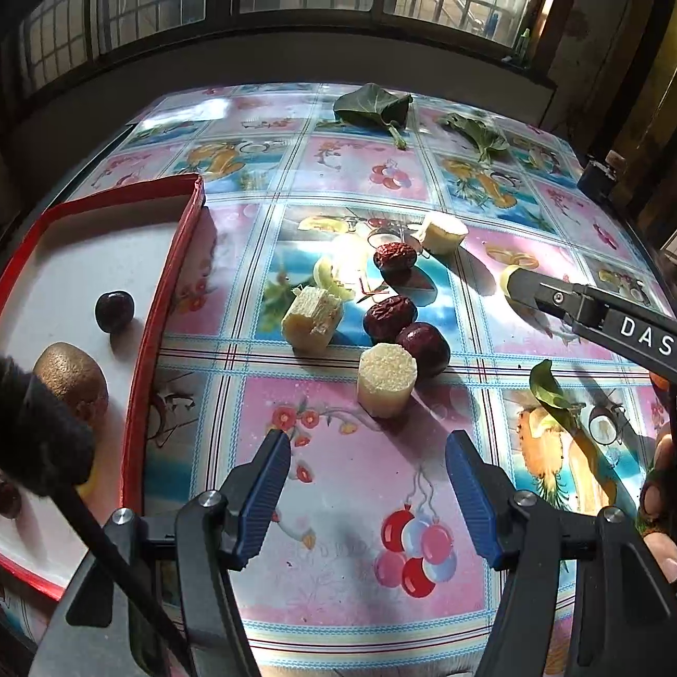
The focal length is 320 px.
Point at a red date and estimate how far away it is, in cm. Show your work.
Position in the image: (424, 348)
Endpoints: (410, 324), (440, 373)
Apparent size = √((440 - 410)² + (373 - 324)²) = 57 px
True size ≈ 3.0 cm
Depth = focal length × true size / apparent size = 320 × 3.0 / 57 = 16.8 cm
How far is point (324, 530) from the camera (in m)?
0.13
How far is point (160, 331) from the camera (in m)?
0.15
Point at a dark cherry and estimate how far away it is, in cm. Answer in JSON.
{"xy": [114, 311], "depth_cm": 14.5}
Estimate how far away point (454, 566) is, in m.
0.13
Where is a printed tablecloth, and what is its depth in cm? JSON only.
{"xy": [329, 588], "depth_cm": 11.5}
